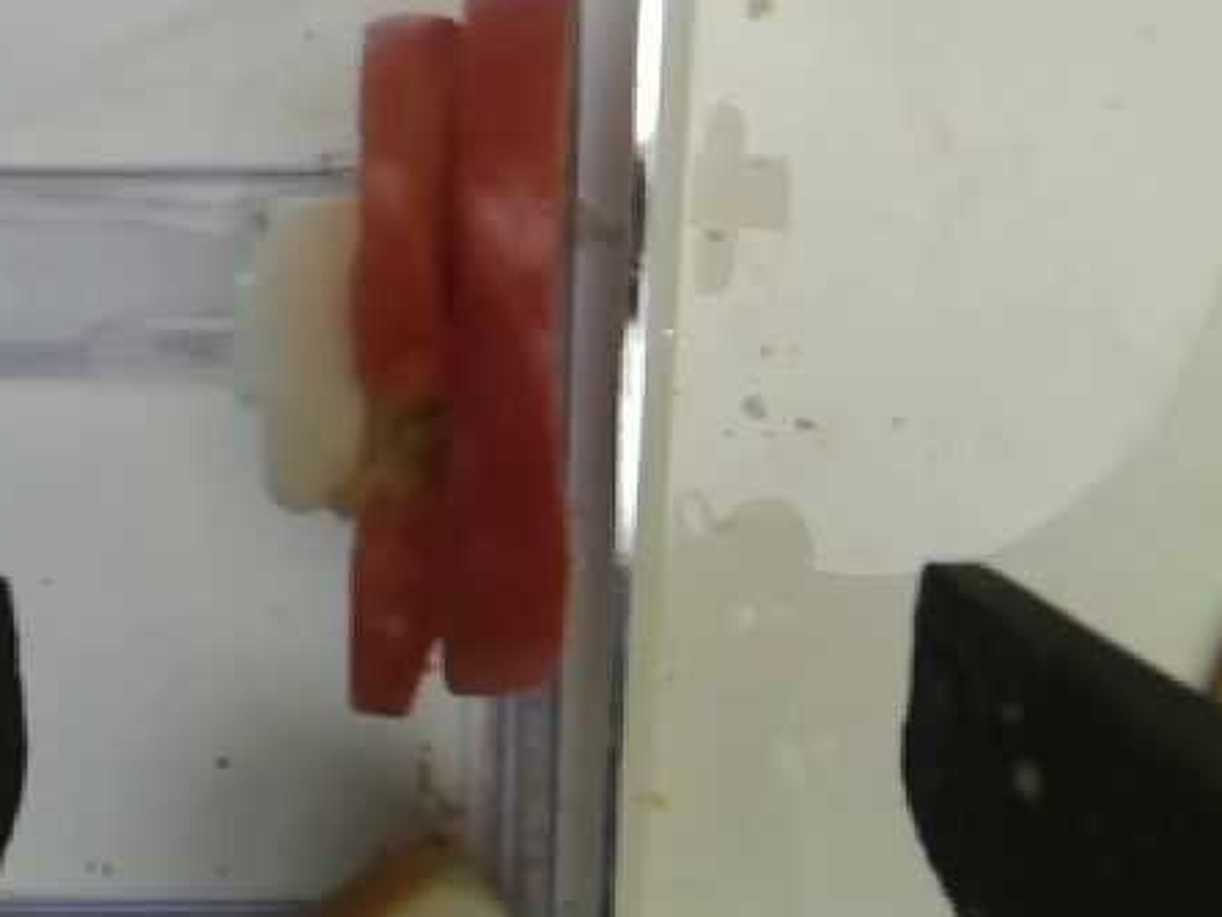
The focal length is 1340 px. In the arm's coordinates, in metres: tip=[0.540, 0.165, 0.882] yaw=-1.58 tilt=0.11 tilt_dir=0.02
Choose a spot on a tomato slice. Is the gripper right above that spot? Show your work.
Tomato slice: pixel (503, 520)
Where the gripper would land: (462, 506)
Gap right in the picture: about 0.005 m
Gap up in the picture: about -0.001 m
Picture right, in the arm's axes = (cos(yaw), sin(yaw)) = (cos(-1.58), sin(-1.58)) = (-0.009, -1.000)
Picture up, in the arm's axes = (-sin(yaw), cos(yaw)) = (1.000, -0.009)
Move = gap right * picture right + gap up * picture up = 0.005 * (-0.009, -1.000) + (-0.001) * (1.000, -0.009) = (-0.001, -0.005) m
New position = tip + move = (0.540, 0.165) + (-0.001, -0.005) = (0.539, 0.160) m
Distance to move = sqrt((-0.001)^2 + (-0.005)^2) = 0.005 m
Lined up (within 0.02 m)? 0.005 < 0.02, so yes
